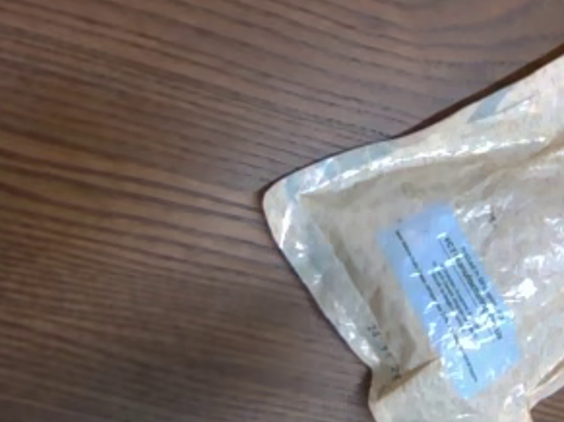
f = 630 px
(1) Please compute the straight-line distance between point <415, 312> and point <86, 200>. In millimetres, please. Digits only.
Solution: 140
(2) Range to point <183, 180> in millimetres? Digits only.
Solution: 268
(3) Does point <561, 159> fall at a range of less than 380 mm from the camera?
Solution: yes
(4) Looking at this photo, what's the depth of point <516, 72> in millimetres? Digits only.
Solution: 282
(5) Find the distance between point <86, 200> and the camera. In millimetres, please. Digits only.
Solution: 265
